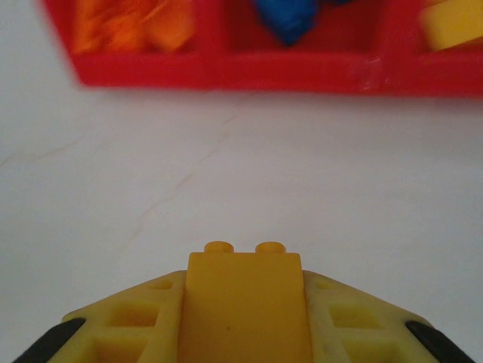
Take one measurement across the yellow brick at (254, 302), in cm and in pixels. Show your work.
Real size ≈ 3.1 cm
Edge pixels: (183, 302), (306, 302)
Apparent size = 306 - 183 = 123 px
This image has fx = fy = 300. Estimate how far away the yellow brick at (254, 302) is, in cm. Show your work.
Distance from the camera = focal length · real size / apparent size = 300 · 3.1 / 123 = 7.6 cm
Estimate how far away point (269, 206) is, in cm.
23.4
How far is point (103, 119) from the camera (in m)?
0.273
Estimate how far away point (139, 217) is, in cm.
25.2
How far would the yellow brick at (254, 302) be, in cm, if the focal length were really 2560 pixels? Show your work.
Distance from the camera = focal length · real size / apparent size = 2560 · 3.1 / 123 = 64.5 cm
